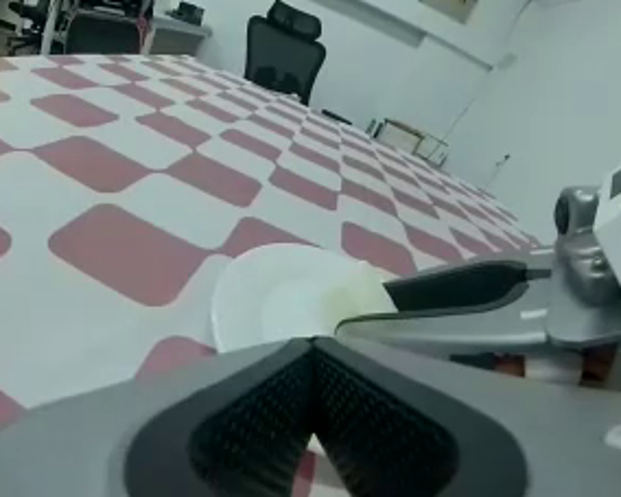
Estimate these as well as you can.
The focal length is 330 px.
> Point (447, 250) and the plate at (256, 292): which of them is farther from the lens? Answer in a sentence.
Point (447, 250), it's more distant.
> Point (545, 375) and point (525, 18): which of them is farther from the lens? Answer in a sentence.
Point (525, 18), it's more distant.
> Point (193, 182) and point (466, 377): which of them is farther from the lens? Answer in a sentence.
Point (193, 182), it's more distant.
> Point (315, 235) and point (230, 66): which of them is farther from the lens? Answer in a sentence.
Point (230, 66), it's more distant.
